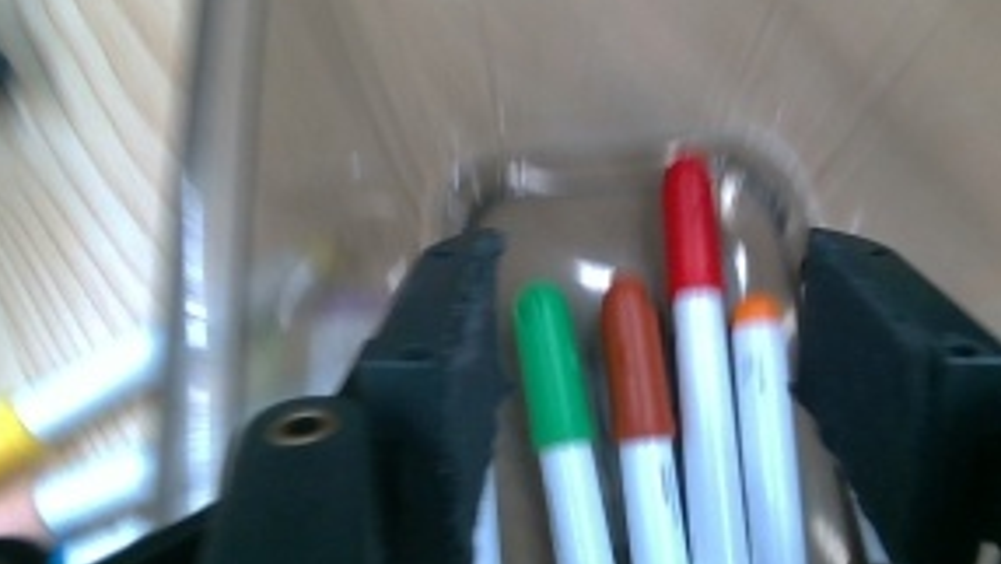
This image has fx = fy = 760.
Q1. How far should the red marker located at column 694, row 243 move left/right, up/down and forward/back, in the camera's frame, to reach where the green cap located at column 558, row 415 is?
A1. 3.9 centimeters to the left, 4.5 centimeters down, 2.1 centimeters back

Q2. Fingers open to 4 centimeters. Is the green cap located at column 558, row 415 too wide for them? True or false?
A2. False

